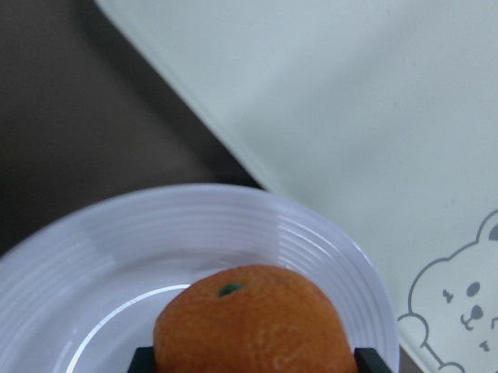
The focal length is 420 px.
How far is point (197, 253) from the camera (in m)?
0.182
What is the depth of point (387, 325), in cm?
20.0
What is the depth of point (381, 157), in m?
0.209
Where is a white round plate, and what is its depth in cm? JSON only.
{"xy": [40, 337], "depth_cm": 17.7}
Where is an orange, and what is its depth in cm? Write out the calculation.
Position in the image: (252, 351)
Opposite edges: (155, 349), (350, 349)
Apparent size = 350 - 155 = 195 px
Real size ≈ 6.2 cm
Distance = focal length · real size / apparent size = 420 · 6.2 / 195 = 13.4 cm
